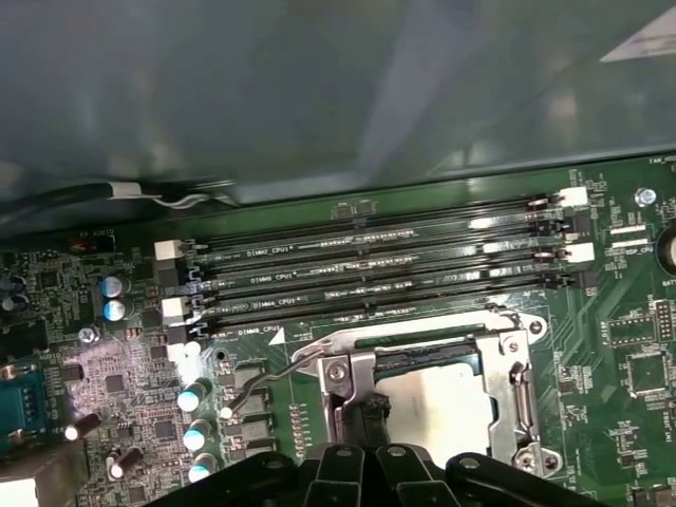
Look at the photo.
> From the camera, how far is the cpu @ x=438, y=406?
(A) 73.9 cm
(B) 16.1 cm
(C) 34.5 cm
(B) 16.1 cm
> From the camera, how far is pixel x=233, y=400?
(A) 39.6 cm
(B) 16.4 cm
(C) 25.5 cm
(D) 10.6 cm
(B) 16.4 cm
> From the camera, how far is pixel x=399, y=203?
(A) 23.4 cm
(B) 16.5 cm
(B) 16.5 cm
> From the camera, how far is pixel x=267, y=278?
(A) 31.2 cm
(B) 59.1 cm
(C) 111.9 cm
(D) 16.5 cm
(D) 16.5 cm
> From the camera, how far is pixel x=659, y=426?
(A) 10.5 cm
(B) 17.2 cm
(B) 17.2 cm
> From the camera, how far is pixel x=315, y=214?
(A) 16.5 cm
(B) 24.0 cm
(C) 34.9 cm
(A) 16.5 cm
